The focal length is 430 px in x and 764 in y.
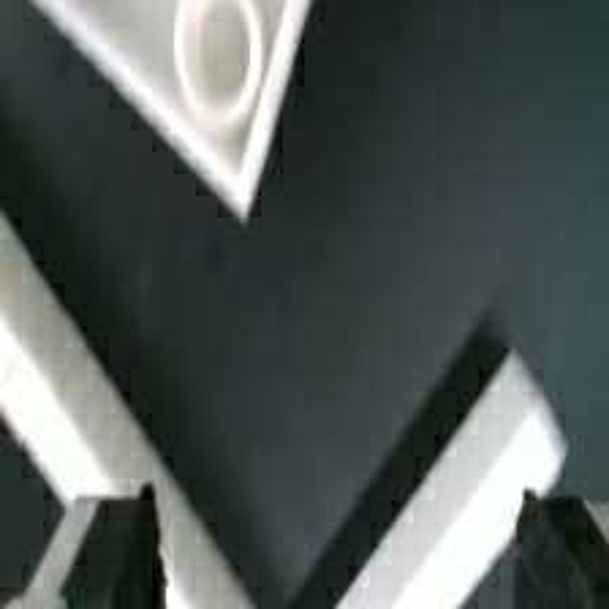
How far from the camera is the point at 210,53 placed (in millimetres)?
190

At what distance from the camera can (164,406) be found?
0.220m

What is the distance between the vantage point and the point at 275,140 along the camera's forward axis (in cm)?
19.8

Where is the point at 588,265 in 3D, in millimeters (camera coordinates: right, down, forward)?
(133, -9, 205)

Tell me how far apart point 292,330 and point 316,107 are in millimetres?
61

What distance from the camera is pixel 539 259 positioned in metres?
0.205

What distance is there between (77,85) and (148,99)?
0.169 feet

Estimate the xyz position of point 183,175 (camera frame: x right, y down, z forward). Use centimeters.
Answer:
(-5.9, -3.3, 20.1)

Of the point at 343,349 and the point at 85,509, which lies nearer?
the point at 85,509

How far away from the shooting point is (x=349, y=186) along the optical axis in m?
0.201

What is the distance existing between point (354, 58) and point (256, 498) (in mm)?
134

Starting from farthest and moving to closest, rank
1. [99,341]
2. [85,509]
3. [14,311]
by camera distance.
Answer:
[99,341] → [14,311] → [85,509]

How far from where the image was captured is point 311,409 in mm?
219

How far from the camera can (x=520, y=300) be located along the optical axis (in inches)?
8.20

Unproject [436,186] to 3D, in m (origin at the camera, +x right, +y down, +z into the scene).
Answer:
(0.059, -0.030, 0.200)

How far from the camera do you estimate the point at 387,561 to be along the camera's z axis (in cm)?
21.8

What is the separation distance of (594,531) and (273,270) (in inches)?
5.98

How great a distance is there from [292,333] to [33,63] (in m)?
0.137

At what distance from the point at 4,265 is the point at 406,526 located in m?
0.203

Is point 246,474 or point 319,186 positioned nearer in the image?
point 319,186

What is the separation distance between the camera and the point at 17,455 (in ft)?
0.747

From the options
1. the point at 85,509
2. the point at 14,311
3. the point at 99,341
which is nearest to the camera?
the point at 85,509
